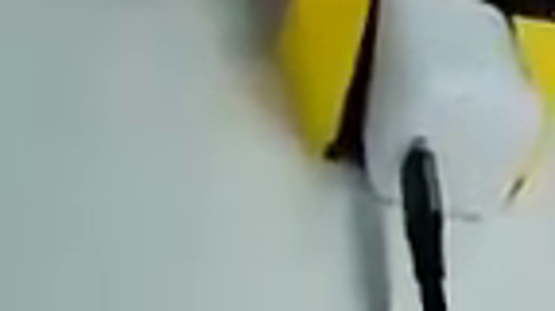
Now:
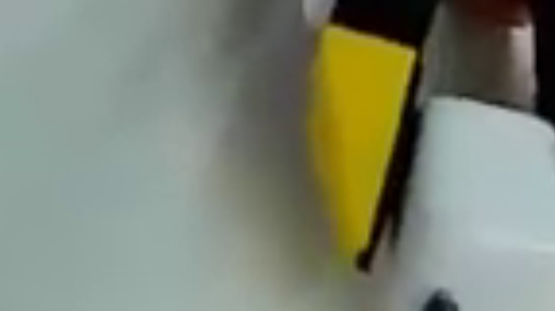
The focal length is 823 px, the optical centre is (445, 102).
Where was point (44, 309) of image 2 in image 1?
[10, 183]
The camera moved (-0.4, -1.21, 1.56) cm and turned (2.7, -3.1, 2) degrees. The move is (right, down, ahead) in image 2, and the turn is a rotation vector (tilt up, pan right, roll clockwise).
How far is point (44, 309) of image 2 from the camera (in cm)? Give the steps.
Same point in image 1: (10, 183)
Lens distortion: too large to triangulate
Depth by eye ≈ 13.9 cm
